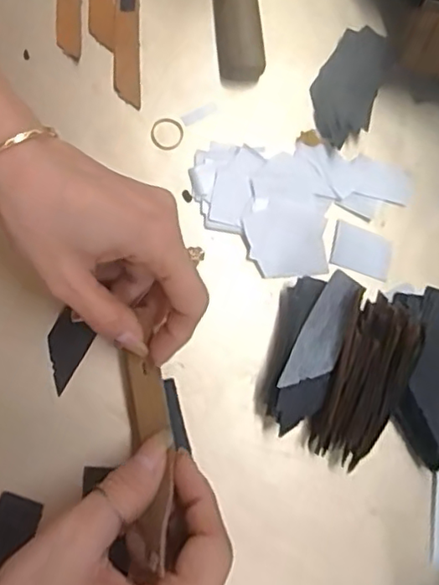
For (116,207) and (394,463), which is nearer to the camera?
(116,207)

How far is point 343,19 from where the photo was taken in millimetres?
361

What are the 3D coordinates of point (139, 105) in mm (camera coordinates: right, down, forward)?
(-49, -118, 336)

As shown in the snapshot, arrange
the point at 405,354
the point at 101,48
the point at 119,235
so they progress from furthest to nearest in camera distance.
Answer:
1. the point at 101,48
2. the point at 405,354
3. the point at 119,235

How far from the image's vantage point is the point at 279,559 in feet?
1.080

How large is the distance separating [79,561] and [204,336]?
0.128 meters

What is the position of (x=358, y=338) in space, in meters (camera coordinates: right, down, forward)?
(0.063, 0.016, 0.303)

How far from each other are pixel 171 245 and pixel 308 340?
9.8 cm

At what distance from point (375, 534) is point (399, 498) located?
0.069 feet

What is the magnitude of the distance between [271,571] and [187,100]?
0.253 metres

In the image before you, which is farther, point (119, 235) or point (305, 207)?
point (305, 207)

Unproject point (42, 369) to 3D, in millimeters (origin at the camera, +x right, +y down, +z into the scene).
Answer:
(-99, 40, 315)

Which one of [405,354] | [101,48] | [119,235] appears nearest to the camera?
[119,235]

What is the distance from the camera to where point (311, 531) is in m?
0.333

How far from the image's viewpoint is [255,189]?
0.336 meters

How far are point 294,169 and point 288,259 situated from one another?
5.3 cm

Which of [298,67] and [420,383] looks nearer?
[420,383]

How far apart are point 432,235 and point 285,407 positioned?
0.135 meters

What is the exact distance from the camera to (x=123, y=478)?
27.8cm

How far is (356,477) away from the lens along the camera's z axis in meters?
0.340

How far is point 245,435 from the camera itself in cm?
32.8

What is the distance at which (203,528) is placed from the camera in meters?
0.271

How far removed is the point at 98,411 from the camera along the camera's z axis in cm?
32.0
